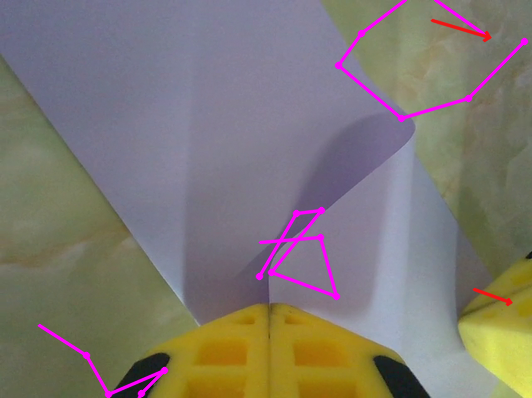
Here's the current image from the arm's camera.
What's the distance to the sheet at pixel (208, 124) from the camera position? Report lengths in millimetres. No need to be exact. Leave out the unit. 100
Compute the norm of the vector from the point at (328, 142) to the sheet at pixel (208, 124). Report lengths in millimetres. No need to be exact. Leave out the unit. 41
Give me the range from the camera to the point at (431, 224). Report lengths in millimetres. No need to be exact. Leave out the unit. 123
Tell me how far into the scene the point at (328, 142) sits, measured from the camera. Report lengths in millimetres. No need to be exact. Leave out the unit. 113
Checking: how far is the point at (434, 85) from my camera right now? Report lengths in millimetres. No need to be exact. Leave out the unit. 134
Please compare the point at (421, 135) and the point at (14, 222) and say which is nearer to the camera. point at (14, 222)
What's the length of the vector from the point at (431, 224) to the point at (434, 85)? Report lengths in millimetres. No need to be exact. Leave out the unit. 58
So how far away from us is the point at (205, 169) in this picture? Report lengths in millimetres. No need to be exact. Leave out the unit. 98
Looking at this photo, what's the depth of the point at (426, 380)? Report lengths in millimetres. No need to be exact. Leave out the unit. 114
